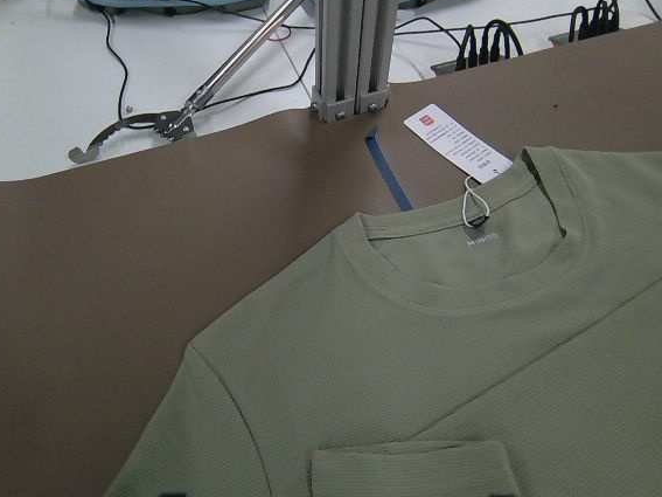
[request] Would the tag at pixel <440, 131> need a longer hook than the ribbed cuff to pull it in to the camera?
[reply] yes
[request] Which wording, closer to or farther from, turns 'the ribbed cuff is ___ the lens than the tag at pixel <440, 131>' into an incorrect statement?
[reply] farther from
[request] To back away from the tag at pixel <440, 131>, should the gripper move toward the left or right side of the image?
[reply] left
